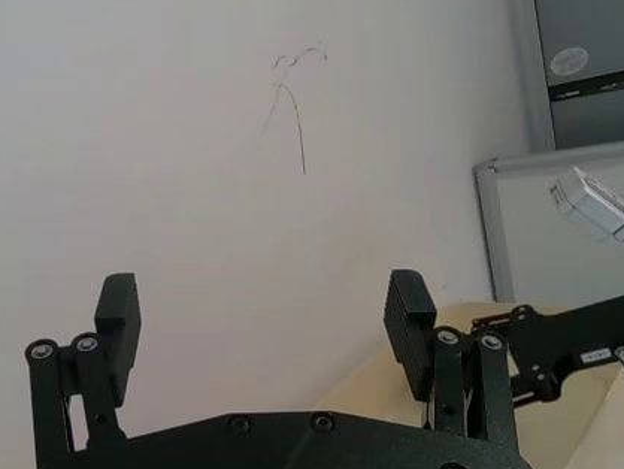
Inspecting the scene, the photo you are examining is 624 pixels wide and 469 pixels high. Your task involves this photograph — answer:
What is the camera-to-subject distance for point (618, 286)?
104.1 centimetres

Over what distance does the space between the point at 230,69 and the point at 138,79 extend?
0.435 ft

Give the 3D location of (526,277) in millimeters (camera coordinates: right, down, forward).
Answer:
(398, 80, 1138)

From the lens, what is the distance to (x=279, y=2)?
2.287ft

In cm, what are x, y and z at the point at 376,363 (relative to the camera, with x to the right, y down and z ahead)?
(8.5, 17.1, 78.9)

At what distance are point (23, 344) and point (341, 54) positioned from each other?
55.6cm

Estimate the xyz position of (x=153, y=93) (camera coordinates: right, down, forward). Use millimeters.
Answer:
(-149, -132, 538)

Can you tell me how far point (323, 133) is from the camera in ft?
2.507

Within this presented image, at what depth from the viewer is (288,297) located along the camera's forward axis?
701mm

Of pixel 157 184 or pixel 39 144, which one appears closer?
pixel 39 144

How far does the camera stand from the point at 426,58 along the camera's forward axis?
1.004 meters

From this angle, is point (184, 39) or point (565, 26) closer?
point (184, 39)

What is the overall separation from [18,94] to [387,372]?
1.804 ft

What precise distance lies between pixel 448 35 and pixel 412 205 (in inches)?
13.63

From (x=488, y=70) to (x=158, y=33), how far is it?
86.1 centimetres

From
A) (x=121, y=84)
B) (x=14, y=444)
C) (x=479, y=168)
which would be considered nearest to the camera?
(x=14, y=444)

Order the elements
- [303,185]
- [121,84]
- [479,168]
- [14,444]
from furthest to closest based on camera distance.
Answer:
[479,168]
[303,185]
[121,84]
[14,444]

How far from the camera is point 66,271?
0.466 metres

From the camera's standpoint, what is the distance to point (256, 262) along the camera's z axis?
0.657 meters

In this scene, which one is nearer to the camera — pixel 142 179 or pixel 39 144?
pixel 39 144

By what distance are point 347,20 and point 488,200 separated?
0.500 m

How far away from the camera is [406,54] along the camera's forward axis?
3.105ft

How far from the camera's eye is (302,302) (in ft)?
2.369
